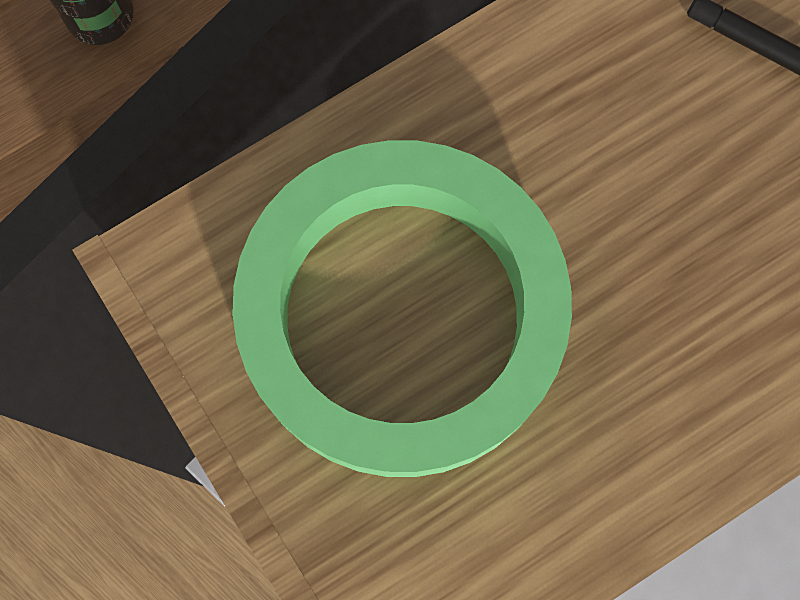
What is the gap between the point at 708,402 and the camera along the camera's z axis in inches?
15.34

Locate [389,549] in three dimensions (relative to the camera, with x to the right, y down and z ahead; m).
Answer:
(-0.003, 0.079, 0.380)

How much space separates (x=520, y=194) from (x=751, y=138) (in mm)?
90

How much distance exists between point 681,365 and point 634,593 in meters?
0.624

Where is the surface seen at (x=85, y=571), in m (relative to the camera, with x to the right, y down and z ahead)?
(-0.411, 0.354, 1.562)

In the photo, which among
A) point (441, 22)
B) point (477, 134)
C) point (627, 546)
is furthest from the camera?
point (441, 22)

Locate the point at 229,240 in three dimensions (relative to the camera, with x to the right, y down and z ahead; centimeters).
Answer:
(-5.7, -2.0, 40.1)

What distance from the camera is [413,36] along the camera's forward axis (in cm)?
63.5

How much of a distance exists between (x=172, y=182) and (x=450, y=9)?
0.216 meters

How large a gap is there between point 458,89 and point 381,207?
50mm

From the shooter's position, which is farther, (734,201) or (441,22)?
(441,22)

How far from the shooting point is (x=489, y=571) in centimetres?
37.8

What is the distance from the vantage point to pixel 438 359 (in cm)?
39.2

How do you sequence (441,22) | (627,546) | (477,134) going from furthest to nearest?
(441,22)
(477,134)
(627,546)

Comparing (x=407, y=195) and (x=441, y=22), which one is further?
(x=441, y=22)

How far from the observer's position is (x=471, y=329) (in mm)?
394

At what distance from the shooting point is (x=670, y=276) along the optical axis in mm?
398

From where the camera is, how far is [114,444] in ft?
2.475

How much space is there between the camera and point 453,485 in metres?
0.384

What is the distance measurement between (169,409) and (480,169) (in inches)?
4.99

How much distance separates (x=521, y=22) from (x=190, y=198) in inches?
5.11

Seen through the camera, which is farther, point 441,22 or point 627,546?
point 441,22

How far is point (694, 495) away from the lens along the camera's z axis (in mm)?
383
